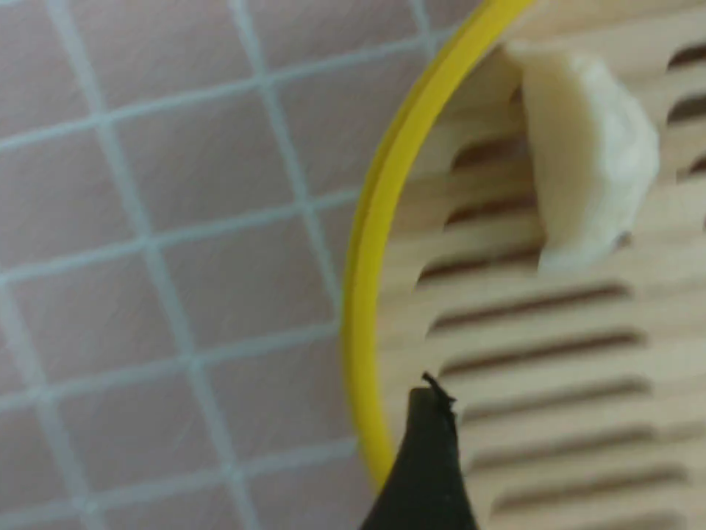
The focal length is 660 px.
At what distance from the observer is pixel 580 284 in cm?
16.2

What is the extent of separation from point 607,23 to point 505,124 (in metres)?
0.03

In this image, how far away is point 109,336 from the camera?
0.19 meters

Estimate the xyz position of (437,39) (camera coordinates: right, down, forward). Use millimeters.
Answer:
(23, -62, 185)

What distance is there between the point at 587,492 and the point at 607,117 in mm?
92

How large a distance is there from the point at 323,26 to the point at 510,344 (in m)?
0.10

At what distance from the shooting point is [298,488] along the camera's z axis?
196 mm

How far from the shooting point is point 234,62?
186 mm

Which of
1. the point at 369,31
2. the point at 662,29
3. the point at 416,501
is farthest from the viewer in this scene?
the point at 369,31

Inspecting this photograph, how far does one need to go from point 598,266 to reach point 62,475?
16.2cm

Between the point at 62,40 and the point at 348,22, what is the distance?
79 mm

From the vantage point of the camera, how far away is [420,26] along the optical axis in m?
0.18

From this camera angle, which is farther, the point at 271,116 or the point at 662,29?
the point at 271,116

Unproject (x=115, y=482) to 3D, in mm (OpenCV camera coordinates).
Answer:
(-71, 65, 197)

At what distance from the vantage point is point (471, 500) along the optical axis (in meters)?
0.17

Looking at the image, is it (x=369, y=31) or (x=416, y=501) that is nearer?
(x=416, y=501)

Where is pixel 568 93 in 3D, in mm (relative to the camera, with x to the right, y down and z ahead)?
(46, -36, 142)

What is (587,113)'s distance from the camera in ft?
0.46

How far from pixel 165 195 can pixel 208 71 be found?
0.120 feet

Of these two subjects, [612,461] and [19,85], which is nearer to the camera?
[612,461]

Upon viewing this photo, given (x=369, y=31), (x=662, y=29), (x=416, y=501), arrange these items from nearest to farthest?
(x=416, y=501), (x=662, y=29), (x=369, y=31)

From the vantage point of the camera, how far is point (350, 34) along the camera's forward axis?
185 millimetres

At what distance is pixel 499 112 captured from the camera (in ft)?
0.52
